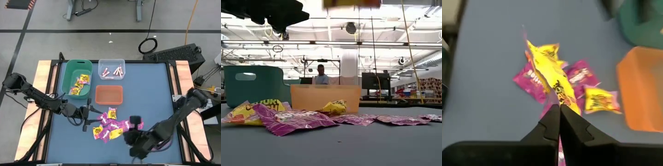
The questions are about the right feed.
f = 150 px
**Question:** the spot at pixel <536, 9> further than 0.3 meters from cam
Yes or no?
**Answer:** yes

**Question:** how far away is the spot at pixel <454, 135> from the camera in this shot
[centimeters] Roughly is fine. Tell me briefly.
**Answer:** In camera coordinates, the spot at pixel <454, 135> has a depth of 25 centimeters.

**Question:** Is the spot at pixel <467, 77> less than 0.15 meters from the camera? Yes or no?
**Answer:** no

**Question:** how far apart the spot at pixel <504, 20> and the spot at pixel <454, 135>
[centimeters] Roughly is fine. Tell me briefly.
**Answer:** distance from the spot at pixel <504, 20> to the spot at pixel <454, 135> is roughly 27 centimeters

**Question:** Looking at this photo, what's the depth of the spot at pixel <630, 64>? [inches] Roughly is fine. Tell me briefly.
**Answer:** The distance between the lens and the spot at pixel <630, 64> is 13 inches.

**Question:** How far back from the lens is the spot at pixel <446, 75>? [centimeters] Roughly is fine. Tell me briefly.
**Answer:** The spot at pixel <446, 75> has a depth from the camera of 28 centimeters.

